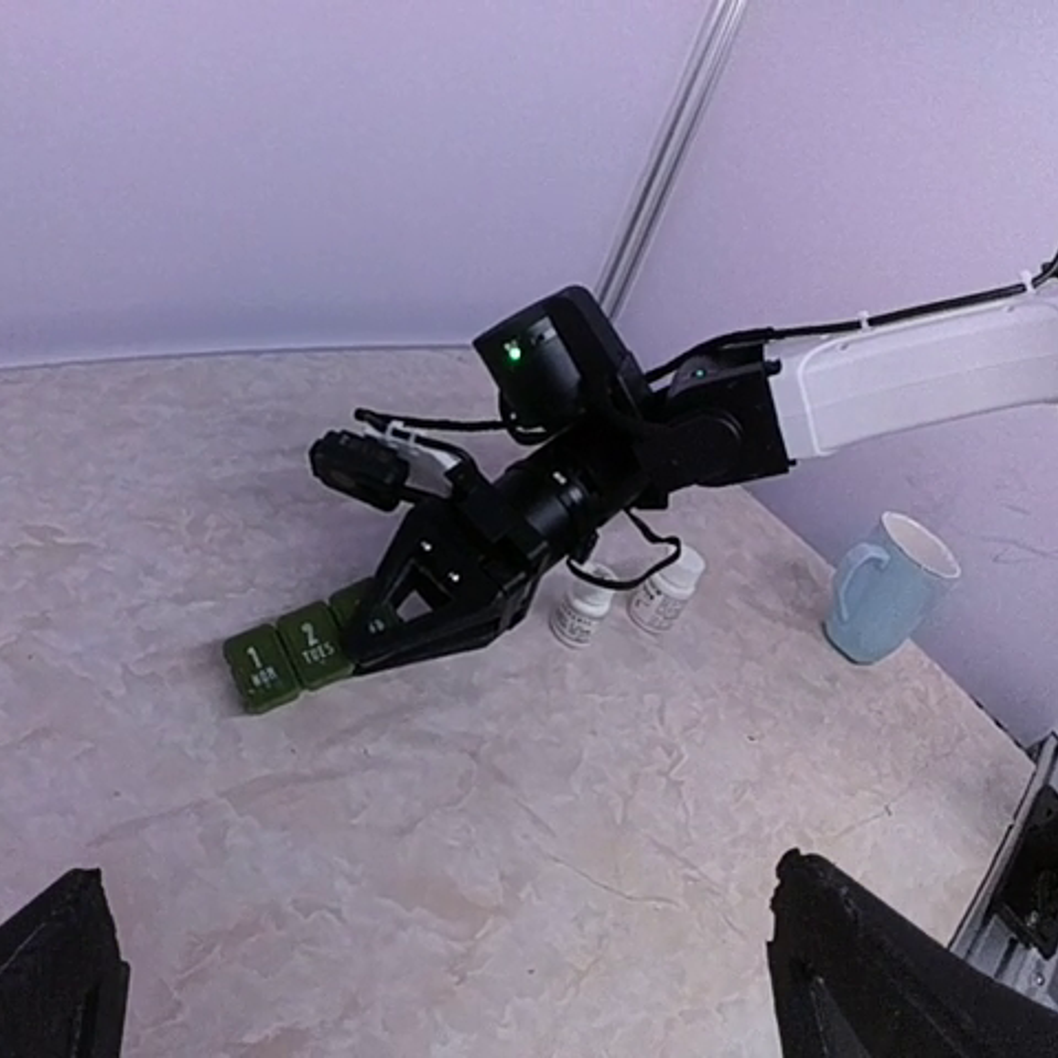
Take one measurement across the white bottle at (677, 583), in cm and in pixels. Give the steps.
True span ~ 6.5 cm
Opposite edges: (637, 624), (703, 558)
Span in pixels = sqrt((703 - 637)**2 + (624 - 558)**2) = 93 px
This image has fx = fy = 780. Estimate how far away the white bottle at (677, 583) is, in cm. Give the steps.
Depth = focal length * true span / span in pixels = 780 * 6.5 / 93 = 54.5 cm
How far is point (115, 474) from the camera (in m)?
0.49
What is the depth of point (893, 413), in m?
0.33
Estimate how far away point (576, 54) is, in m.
0.69
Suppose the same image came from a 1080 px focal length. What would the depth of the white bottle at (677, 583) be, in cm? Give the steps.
Depth = focal length * true span / span in pixels = 1080 * 6.5 / 93 = 75.5 cm
